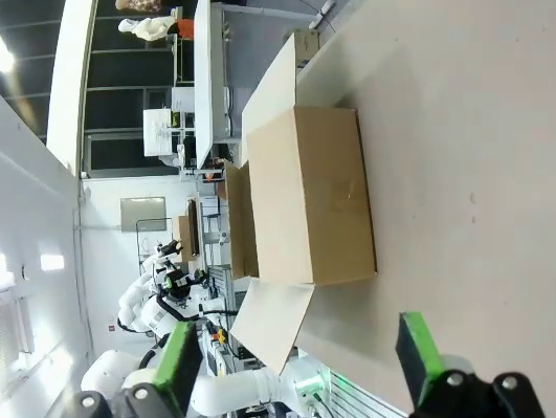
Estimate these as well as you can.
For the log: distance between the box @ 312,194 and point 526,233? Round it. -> About 28 centimetres.
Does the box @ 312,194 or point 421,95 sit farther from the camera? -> The box @ 312,194.
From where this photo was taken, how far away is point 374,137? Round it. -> About 51 centimetres.
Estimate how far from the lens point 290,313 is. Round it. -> About 54 centimetres.
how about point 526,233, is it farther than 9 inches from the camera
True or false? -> True.
